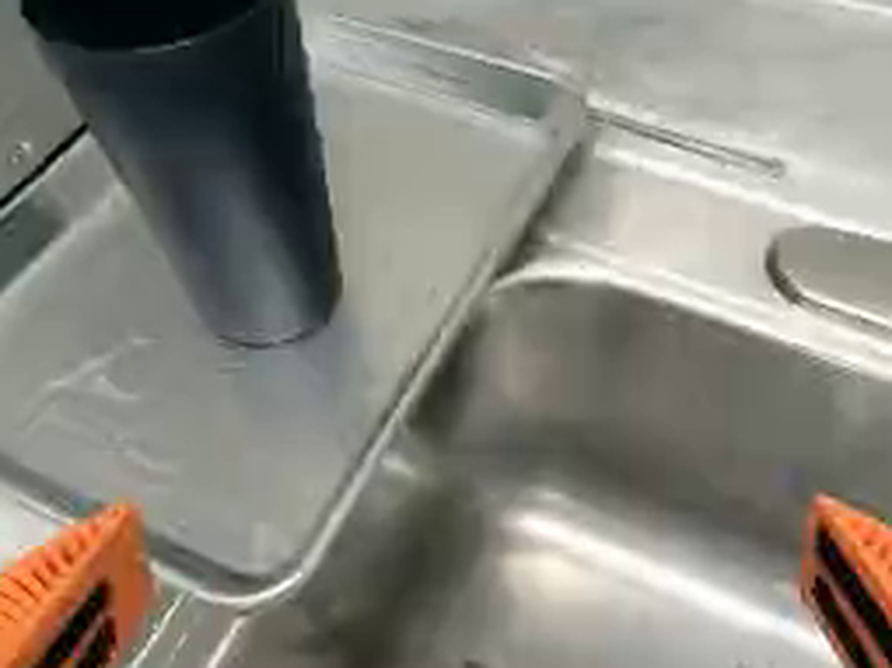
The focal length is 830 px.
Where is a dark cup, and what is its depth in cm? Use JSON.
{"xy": [162, 12], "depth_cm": 31.6}
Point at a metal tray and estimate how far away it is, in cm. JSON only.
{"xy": [54, 361], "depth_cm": 38.2}
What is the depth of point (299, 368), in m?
0.379
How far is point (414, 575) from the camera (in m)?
0.495
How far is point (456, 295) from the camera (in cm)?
39.8
